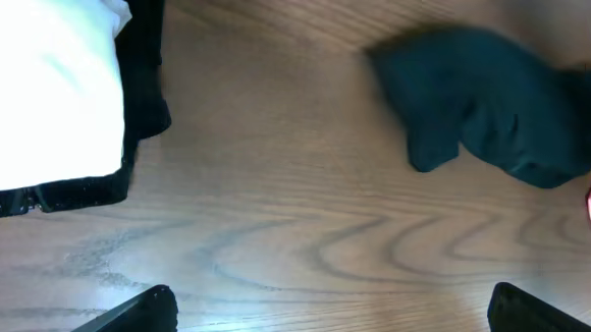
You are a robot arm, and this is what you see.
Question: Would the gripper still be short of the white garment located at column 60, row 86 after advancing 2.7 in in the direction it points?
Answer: Yes

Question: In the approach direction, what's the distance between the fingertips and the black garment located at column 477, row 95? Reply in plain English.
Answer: Along the gripper's pointing direction, the black garment located at column 477, row 95 lies ahead of the fingertips by 347 mm.

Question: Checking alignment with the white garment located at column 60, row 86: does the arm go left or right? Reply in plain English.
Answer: Aligning the TCP with the white garment located at column 60, row 86 requires a shift to the left.

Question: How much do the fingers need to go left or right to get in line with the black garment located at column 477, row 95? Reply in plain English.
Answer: Measured left/right from the fingertips, the black garment located at column 477, row 95 sits 188 mm right.

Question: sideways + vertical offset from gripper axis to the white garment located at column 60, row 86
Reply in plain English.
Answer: The in-plane displacement from the gripper axis to the white garment located at column 60, row 86 amounts to 148 mm left and 41 mm up.

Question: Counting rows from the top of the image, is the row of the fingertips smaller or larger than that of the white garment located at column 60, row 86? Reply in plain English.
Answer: The row number is larger for the fingertips.

